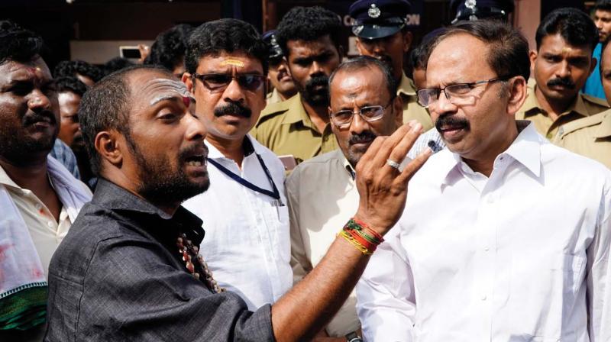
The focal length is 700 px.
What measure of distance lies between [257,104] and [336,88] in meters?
0.46

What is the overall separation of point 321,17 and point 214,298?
10.9 feet

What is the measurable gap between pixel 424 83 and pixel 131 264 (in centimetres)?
281

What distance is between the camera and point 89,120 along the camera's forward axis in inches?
92.6

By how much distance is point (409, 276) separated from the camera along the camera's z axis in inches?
108

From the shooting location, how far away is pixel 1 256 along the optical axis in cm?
265

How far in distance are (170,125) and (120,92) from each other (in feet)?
0.65

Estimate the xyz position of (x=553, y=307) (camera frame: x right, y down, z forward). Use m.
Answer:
(0.84, 0.46, 2.37)

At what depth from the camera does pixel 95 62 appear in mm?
9852

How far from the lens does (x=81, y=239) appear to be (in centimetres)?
200

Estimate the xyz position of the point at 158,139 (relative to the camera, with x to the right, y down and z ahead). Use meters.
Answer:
(-0.48, -0.10, 2.28)

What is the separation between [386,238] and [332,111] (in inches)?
42.9

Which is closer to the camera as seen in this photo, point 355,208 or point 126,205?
point 126,205

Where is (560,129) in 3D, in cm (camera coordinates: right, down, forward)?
(155, -25, 423)

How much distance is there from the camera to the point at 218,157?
3.27m

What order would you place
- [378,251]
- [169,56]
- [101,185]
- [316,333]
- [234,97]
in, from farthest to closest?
[169,56]
[234,97]
[378,251]
[101,185]
[316,333]

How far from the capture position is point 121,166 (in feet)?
7.53

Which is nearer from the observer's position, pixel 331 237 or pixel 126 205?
pixel 126 205

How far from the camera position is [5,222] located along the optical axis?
273cm

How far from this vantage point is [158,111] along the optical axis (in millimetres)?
2311

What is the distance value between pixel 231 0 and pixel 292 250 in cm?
433

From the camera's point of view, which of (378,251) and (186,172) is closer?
(186,172)

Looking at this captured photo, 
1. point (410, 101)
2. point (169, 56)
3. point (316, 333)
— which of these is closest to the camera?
point (316, 333)
